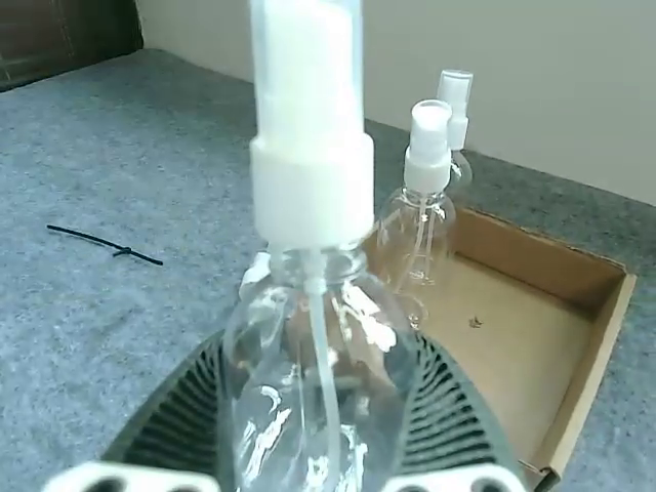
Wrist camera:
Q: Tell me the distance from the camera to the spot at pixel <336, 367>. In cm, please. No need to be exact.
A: 10
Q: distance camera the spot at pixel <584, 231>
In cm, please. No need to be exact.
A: 38
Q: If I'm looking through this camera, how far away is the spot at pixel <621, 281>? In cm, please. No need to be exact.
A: 28
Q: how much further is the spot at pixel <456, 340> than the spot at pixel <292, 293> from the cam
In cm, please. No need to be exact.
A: 20
